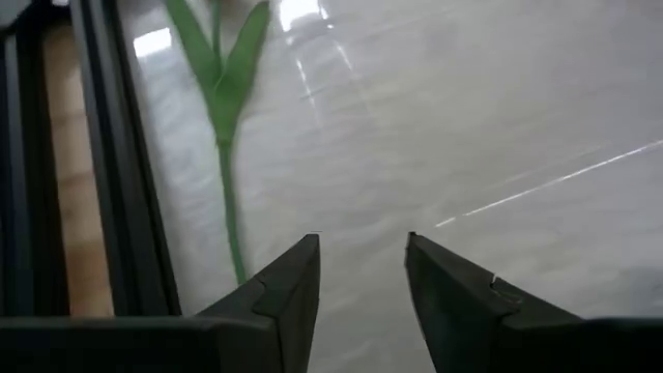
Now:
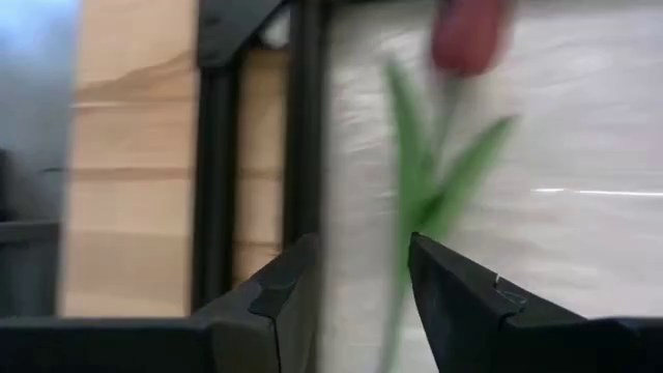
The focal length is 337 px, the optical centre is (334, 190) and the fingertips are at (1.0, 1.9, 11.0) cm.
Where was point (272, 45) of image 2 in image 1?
[60, 3]
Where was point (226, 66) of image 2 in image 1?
[12, 27]
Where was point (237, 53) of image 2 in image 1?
[24, 16]
